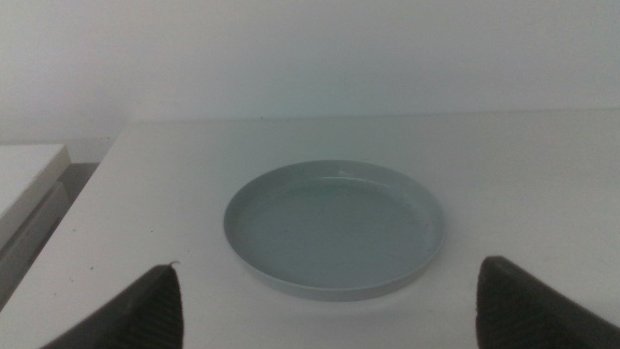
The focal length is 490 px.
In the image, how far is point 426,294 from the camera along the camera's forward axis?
35.2 cm

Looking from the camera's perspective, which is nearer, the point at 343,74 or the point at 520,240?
the point at 520,240

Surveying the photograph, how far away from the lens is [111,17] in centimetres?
55.6

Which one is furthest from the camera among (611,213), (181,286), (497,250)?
(611,213)

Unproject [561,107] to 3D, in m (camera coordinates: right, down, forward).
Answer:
(0.335, -0.089, 0.647)

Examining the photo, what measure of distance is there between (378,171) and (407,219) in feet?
0.222

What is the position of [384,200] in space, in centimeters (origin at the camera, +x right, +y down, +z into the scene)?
(7.0, 2.4, 45.5)

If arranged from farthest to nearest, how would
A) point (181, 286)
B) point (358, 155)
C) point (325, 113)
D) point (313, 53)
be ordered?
1. point (325, 113)
2. point (313, 53)
3. point (358, 155)
4. point (181, 286)

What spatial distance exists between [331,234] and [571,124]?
375 millimetres

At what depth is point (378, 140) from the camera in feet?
1.885

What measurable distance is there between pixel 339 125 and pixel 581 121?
0.989 ft

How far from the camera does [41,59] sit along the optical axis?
0.576 m

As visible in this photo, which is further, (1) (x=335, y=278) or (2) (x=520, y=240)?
(2) (x=520, y=240)

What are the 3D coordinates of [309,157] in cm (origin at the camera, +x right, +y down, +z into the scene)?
(-0.1, -1.9, 54.0)

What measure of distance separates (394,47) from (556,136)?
218 millimetres

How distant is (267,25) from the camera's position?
1.867ft

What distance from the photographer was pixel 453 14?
0.575m

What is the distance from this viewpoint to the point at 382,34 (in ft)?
1.911

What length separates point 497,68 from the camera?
0.614 m

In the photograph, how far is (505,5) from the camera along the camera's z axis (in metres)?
0.574

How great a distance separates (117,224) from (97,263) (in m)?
0.051

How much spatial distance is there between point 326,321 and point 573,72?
496 millimetres

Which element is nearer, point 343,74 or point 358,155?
point 358,155
